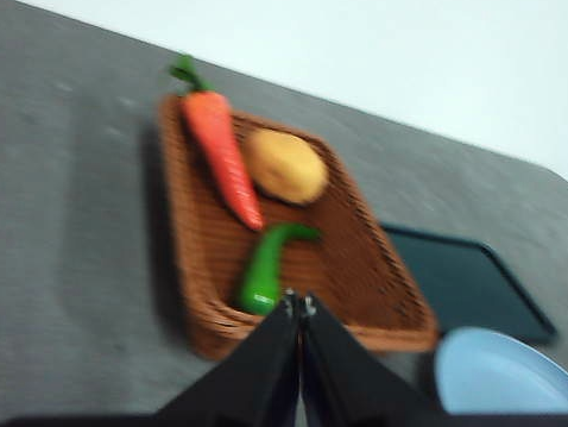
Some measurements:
Give me the range from the camera to the carrot at (222, 157). Measure in inches. Answer in JSON. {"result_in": 18.7}
In this image, is the pepper at (265, 268) less than 20 inches from the tips of the fingers? Answer in JSON. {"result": true}
For alignment with the carrot at (222, 157), is a left correction of the hand required? Answer in JSON. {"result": true}
